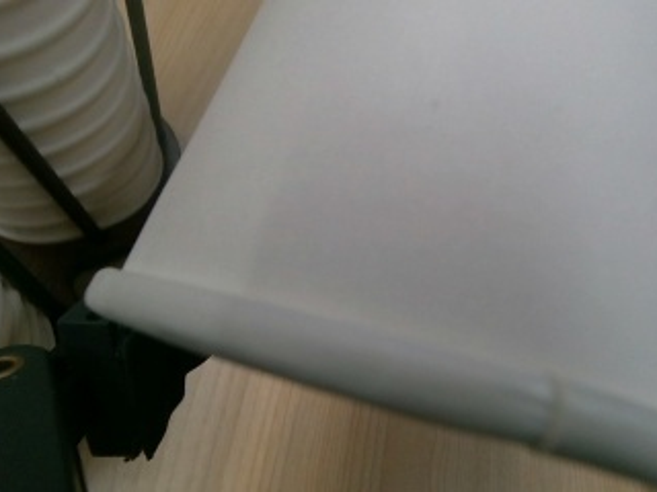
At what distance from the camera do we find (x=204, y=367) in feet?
0.652

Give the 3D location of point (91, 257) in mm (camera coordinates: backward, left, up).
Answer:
(-204, 107, -5)

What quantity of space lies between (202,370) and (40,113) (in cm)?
11.6

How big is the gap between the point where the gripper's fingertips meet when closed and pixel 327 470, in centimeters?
11.9

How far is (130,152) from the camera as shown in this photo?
0.192 meters

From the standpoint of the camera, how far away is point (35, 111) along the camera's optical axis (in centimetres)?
14.4

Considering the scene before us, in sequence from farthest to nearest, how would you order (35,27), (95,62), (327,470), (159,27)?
1. (159,27)
2. (327,470)
3. (95,62)
4. (35,27)

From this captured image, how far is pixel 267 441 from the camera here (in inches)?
7.39

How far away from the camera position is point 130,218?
214 millimetres

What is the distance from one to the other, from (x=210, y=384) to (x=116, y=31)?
0.470ft

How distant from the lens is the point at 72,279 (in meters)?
0.204

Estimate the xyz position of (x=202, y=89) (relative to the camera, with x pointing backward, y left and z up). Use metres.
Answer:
(-0.274, 0.077, 0.096)

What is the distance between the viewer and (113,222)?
0.209 m

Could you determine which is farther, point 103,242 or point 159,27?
point 159,27

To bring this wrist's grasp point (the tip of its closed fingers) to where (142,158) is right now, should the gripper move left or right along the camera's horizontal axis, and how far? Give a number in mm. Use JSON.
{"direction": "left", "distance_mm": 98}

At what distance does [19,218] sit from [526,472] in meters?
0.241

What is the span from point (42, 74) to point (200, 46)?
17.3 centimetres

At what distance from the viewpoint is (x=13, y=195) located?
17.2cm

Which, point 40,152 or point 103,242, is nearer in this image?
point 40,152

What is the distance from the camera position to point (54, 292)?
0.194m

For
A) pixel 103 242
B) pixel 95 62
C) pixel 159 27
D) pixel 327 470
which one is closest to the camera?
pixel 95 62

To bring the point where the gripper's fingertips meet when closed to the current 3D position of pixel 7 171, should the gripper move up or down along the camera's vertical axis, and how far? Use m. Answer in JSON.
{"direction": "up", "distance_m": 0.028}

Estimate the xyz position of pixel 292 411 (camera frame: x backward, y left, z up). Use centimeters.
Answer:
(-19.5, 1.5, -7.2)

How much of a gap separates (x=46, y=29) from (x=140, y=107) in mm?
64

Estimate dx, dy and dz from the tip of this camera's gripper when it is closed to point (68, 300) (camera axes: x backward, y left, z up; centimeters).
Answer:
(-8.4, 12.6, -2.1)

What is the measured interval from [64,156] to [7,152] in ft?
0.057
